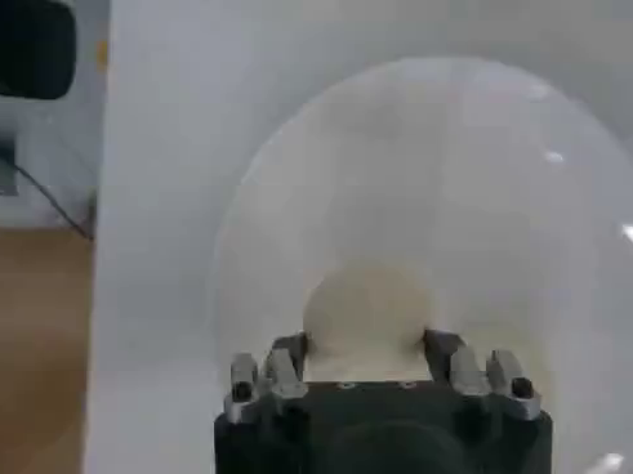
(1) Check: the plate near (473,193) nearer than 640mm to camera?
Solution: yes
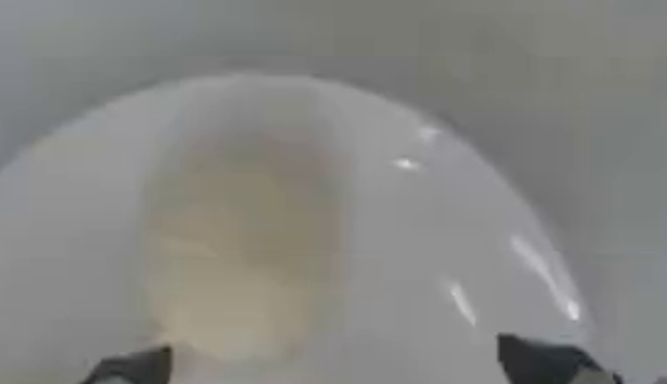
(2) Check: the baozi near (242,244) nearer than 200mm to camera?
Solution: no
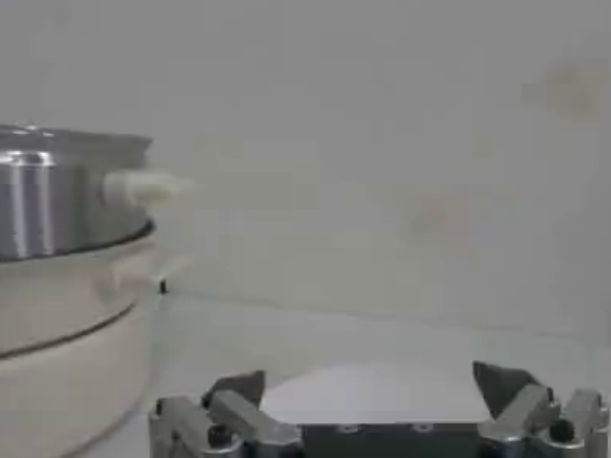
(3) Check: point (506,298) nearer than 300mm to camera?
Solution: no
